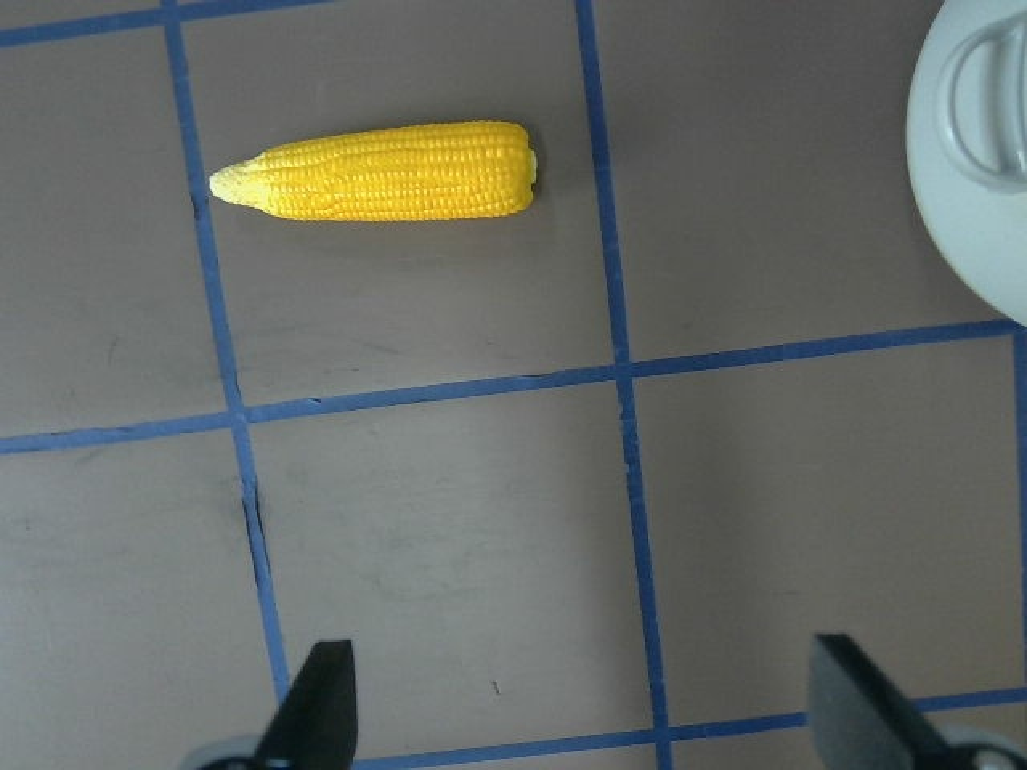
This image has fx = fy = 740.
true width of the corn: 4.9 cm
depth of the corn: 39.8 cm
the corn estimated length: 18.5 cm
